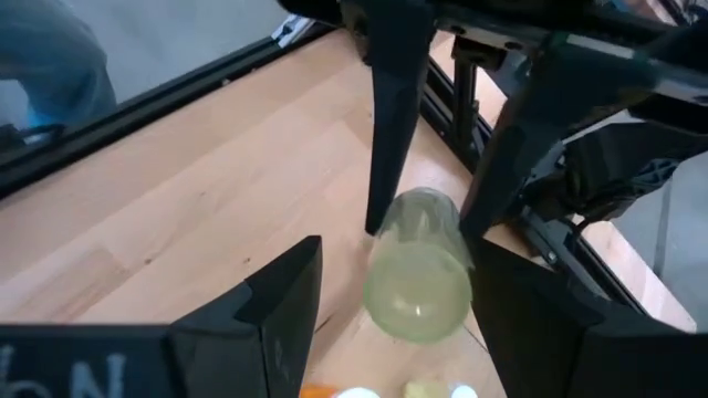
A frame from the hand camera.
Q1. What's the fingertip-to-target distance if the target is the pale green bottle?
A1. 3.0 centimetres

